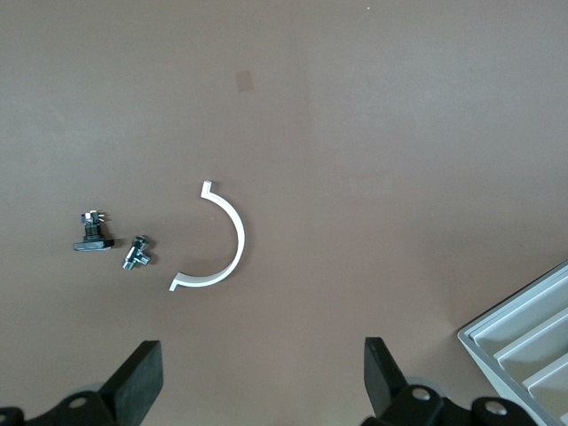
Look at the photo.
the point at (331, 32) depth (centimetres) ... 52
viewer distance to the point at (330, 272) (centimetres) ... 59
the point at (376, 252) depth from viewpoint (centimetres) ... 59
the point at (527, 311) range from camera (centimetres) ... 58
